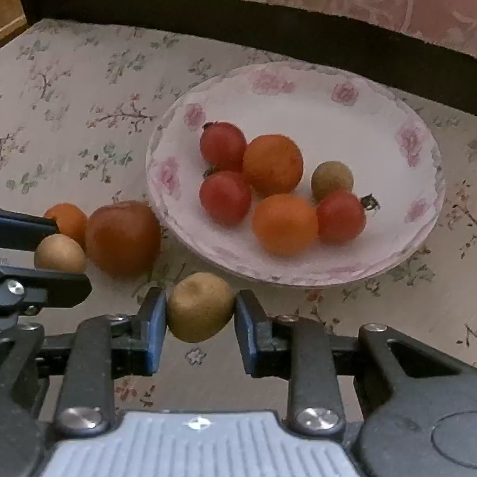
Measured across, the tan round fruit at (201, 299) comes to 2.7 cm.
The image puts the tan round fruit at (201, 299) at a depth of 14.0 cm.
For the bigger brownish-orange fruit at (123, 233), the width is 4.1 cm.
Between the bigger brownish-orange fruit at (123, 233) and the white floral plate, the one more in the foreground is the bigger brownish-orange fruit.
